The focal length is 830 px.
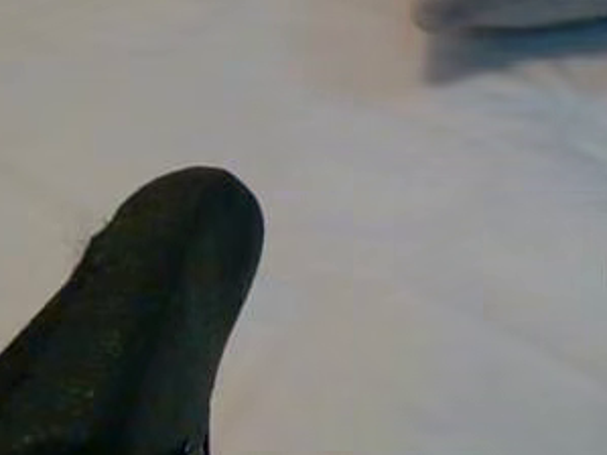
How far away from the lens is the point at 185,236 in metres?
0.083

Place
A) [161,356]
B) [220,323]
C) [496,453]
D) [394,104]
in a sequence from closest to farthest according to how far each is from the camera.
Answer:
1. [161,356]
2. [220,323]
3. [496,453]
4. [394,104]

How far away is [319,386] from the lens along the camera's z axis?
1.047 feet

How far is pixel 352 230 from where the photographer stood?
0.367 m

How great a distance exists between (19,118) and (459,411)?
283 mm

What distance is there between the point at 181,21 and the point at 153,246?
1.453 ft

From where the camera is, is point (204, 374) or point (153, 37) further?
point (153, 37)

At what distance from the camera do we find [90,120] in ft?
1.452

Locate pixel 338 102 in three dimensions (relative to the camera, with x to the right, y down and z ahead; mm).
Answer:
(18, -65, 429)

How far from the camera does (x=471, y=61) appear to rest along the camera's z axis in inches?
17.16

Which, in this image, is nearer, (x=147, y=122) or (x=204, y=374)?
(x=204, y=374)

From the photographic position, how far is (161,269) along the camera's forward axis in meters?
0.076

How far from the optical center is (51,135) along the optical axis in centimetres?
43.8

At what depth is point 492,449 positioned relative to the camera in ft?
0.988

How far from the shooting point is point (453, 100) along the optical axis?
418 millimetres

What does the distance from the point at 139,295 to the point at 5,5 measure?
526mm

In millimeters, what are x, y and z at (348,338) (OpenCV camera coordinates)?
(18, 44, 331)

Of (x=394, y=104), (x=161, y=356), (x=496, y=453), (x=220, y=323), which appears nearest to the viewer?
(x=161, y=356)

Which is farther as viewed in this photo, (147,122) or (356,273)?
(147,122)

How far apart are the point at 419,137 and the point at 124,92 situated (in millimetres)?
167

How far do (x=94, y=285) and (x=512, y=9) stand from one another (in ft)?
1.215

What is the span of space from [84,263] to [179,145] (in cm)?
34.3

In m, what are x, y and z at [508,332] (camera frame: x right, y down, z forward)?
(0.081, 0.041, 0.325)
